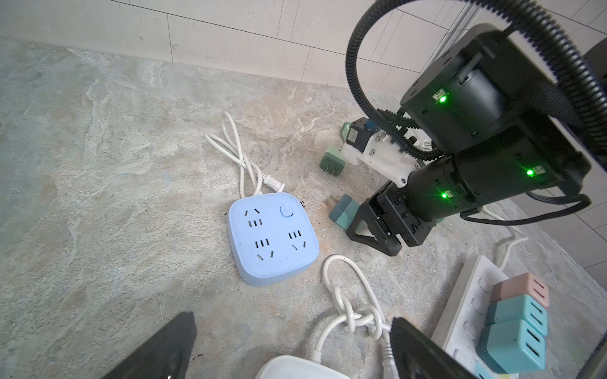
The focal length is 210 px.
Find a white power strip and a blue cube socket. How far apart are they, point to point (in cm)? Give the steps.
White power strip: pixel (460, 325), depth ≈ 25.1 cm
Blue cube socket: pixel (270, 231), depth ≈ 24.6 cm
Gap in the image plane ≈ 24.8 cm
Depth gap = 25.1 - 24.6 = 0.5 cm
Distance = √(gap in the image plane² + depth gap²) = √(24.8² + 0.5²) = 24.8 cm
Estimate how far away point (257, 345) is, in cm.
20.6
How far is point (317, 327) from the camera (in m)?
0.230
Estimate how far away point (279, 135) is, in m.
0.414
